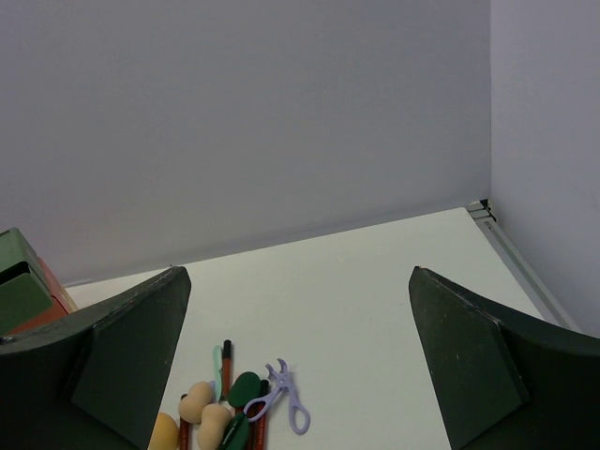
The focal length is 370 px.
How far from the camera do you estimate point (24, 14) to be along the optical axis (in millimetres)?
601

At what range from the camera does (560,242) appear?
1.731 feet

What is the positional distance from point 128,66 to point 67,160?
251 mm

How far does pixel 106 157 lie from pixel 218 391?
1.676 feet

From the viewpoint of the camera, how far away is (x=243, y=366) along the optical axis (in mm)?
555

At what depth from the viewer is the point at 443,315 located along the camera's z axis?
0.368ft

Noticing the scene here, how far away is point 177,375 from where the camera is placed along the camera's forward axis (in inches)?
22.60

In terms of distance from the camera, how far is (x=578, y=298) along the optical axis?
50.4 cm

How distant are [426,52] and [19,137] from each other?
2.573 ft

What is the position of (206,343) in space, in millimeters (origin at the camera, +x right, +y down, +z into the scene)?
(-150, 201, 617)

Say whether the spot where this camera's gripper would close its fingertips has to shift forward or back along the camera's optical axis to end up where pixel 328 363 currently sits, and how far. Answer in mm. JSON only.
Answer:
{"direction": "forward", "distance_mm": 371}

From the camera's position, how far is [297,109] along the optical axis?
0.68 meters

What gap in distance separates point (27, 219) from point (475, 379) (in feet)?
3.25

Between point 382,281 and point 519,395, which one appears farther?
point 382,281

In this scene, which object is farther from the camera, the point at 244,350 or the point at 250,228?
the point at 250,228

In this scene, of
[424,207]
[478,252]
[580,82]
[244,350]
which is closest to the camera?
[580,82]

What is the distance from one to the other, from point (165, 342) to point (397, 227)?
674mm

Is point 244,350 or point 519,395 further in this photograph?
point 244,350

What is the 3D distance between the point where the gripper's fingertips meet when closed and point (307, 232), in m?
0.68

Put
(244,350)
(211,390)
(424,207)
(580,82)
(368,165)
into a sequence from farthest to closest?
(424,207) → (368,165) → (244,350) → (211,390) → (580,82)

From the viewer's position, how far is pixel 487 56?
0.62 meters

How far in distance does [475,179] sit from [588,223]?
0.31 m

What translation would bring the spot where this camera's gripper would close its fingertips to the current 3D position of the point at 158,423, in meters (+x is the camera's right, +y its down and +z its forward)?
(-0.177, 0.236, 0.321)

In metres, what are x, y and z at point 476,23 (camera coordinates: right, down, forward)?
(0.294, -0.326, 0.596)

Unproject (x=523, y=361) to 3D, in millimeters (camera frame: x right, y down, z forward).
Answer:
(45, 27, 72)

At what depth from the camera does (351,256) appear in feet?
2.33

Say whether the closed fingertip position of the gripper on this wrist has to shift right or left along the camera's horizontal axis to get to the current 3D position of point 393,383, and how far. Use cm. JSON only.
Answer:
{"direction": "right", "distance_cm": 12.3}
